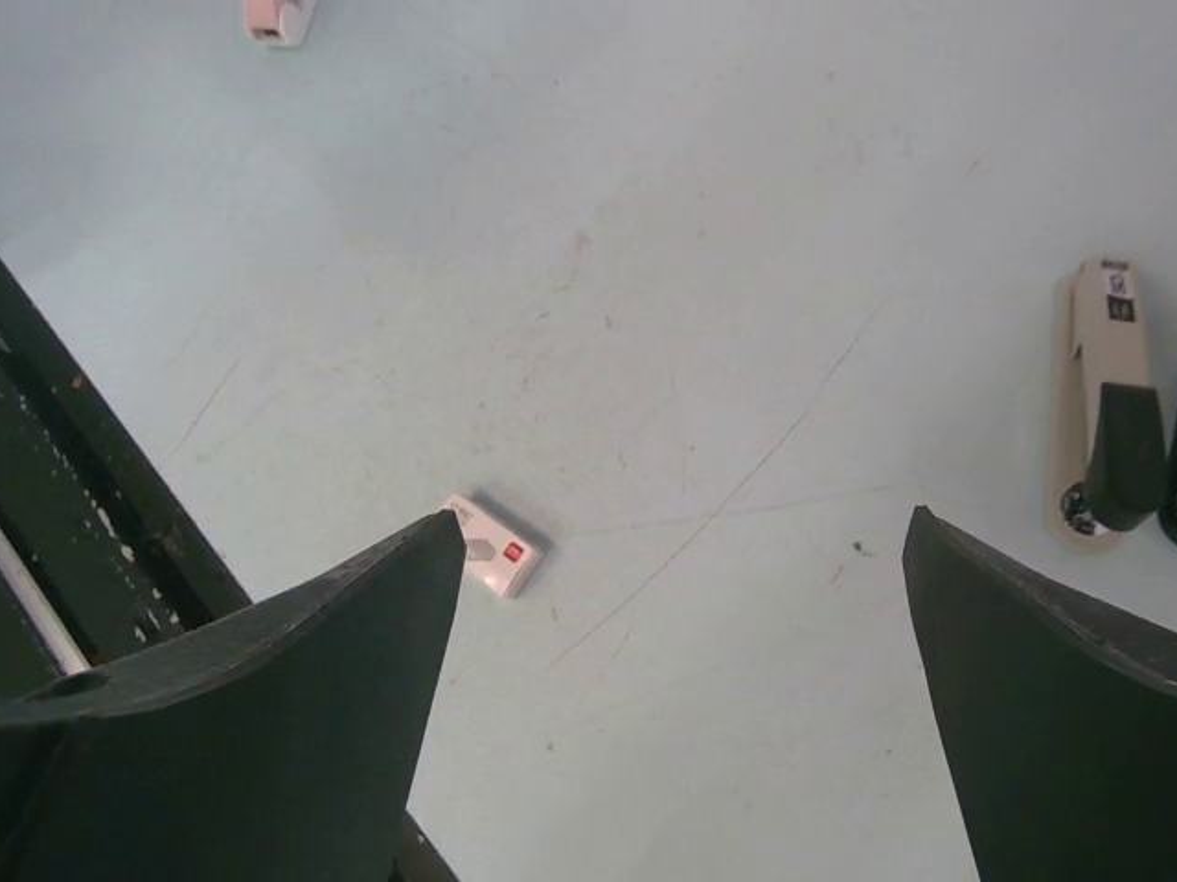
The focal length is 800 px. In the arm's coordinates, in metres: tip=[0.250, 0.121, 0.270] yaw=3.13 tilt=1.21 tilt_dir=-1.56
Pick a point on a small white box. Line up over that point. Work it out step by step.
Small white box: pixel (501, 552)
Going straight down, the gripper lands at: (717, 637)
Gap right in the picture ≈ -0.107 m
Gap up in the picture ≈ 0.041 m
Picture right, in the arm's axes = (cos(yaw), sin(yaw)) = (cos(3.13), sin(3.13)) = (-1.000, 0.012)
Picture up, in the arm's axes = (-sin(yaw), cos(yaw)) = (-0.012, -1.000)
Move = gap right × picture right + gap up × picture up = -0.107 × (-1.000, 0.012) + 0.041 × (-0.012, -1.000) = (0.107, -0.042) m
Target = tip + move = (0.250, 0.121) + (0.107, -0.042) = (0.357, 0.079) m
Distance to move = √(0.107² + (-0.042)²) = 0.115 m
Lined up before the move (within 0.02 m)? 0.115 ≥ 0.02, so no
